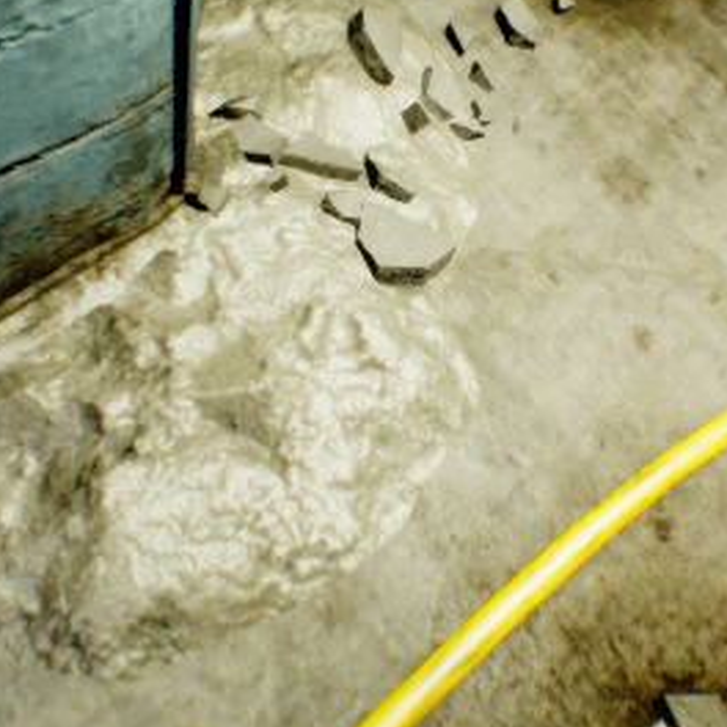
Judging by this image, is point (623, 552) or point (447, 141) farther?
point (447, 141)

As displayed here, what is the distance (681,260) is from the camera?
255 cm

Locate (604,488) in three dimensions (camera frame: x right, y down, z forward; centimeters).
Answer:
(63, 31, 227)

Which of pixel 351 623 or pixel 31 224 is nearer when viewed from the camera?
pixel 31 224

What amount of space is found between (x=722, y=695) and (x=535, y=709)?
473mm

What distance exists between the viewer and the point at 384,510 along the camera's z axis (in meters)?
2.13

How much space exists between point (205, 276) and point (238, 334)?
0.54ft

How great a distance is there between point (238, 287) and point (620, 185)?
4.10 feet

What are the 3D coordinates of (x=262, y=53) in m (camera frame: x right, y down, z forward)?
(-0.27, -0.87, 2.39)

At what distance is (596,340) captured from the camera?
7.89 ft

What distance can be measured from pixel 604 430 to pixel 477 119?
0.98 m

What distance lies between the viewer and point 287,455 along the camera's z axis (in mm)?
2099

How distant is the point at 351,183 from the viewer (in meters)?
2.34

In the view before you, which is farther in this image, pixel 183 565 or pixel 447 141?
pixel 447 141

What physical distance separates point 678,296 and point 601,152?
51 cm

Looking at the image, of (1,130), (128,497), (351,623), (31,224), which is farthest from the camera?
(351,623)

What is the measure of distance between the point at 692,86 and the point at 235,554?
2090 millimetres

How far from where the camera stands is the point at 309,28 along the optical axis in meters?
2.42

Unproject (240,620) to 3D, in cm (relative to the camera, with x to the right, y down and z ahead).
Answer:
(-24, 52, 201)

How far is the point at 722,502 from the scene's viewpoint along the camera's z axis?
7.58 ft

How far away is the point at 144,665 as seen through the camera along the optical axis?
6.42 ft

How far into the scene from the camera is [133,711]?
194cm

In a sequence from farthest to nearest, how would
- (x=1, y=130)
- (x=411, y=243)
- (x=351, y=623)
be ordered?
1. (x=411, y=243)
2. (x=351, y=623)
3. (x=1, y=130)
